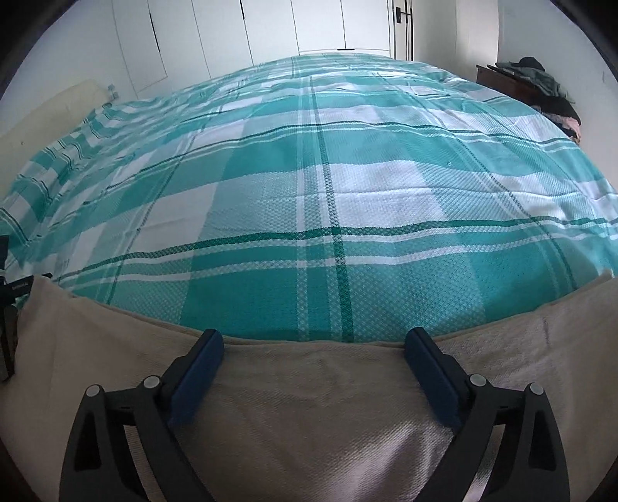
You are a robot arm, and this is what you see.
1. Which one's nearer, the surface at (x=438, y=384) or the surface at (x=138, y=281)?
the surface at (x=438, y=384)
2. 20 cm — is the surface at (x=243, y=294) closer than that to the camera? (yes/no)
yes
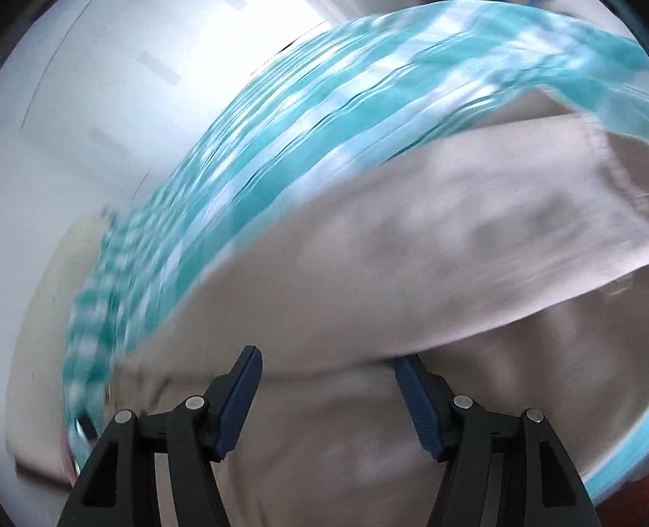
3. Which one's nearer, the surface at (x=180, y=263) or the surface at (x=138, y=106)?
the surface at (x=180, y=263)
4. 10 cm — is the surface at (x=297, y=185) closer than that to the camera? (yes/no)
no
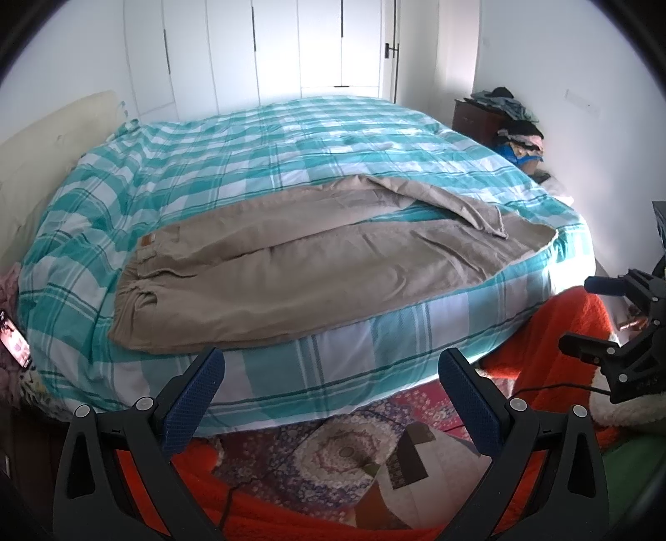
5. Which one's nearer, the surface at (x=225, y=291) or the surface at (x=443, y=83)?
the surface at (x=225, y=291)
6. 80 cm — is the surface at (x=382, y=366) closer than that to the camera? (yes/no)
yes
